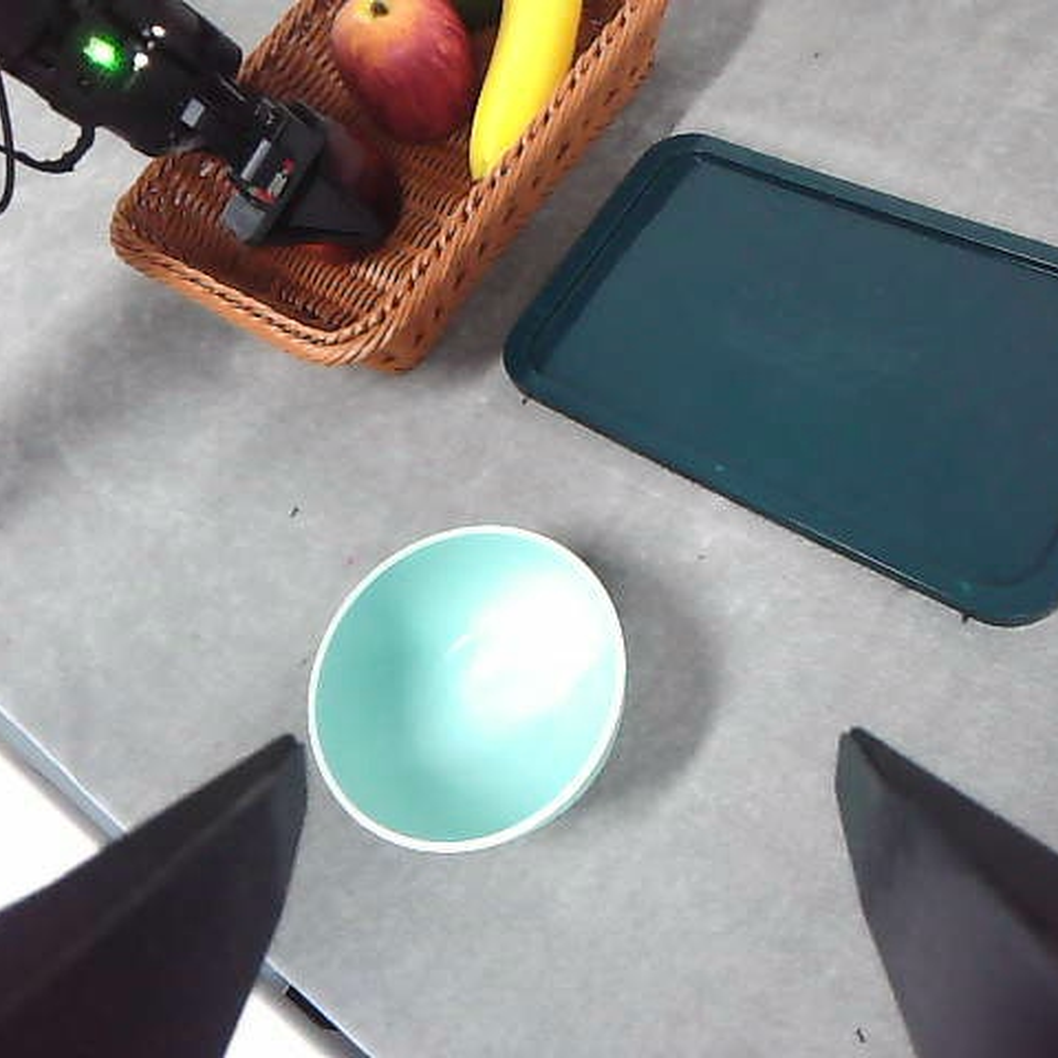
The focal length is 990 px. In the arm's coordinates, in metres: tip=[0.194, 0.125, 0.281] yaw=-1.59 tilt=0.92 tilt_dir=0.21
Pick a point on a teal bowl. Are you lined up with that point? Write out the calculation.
Teal bowl: pixel (468, 684)
Where the gripper would land if it went straight down: (786, 974)
Error right in the image ≈ -0.118 m
Error up in the image ≈ 0.112 m
Image right, in the arm's axes = (cos(yaw), sin(yaw)) = (cos(-1.59), sin(-1.59)) = (-0.019, -1.000)
Image up, in the arm's axes = (-sin(yaw), cos(yaw)) = (1.000, -0.019)
Move = error right * image right + error up * image up = -0.118 * (-0.019, -1.000) + 0.112 * (1.000, -0.019) = (0.114, 0.116) m
Goal = tip + move = (0.194, 0.125) + (0.114, 0.116) = (0.308, 0.241) m
Length of the move = sqrt(0.114^2 + 0.116^2) = 0.163 m
Lined up (within 0.02 m)? 0.163 >= 0.02, so no
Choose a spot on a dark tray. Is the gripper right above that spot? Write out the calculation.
Dark tray: pixel (937, 391)
Where the gripper would land if it went straight down: (786, 974)
Error right in the image ≈ 0.086 m
Error up in the image ≈ 0.218 m
Image right, in the arm's axes = (cos(yaw), sin(yaw)) = (cos(-1.59), sin(-1.59)) = (-0.019, -1.000)
Image up, in the arm's axes = (-sin(yaw), cos(yaw)) = (1.000, -0.019)
Move = error right * image right + error up * image up = 0.086 * (-0.019, -1.000) + 0.218 * (1.000, -0.019) = (0.216, -0.090) m
Goal = tip + move = (0.194, 0.125) + (0.216, -0.090) = (0.410, 0.035) m
Length of the move = sqrt(0.216^2 + (-0.090)^2) = 0.234 m
Lined up (within 0.02 m)? 0.234 >= 0.02, so no
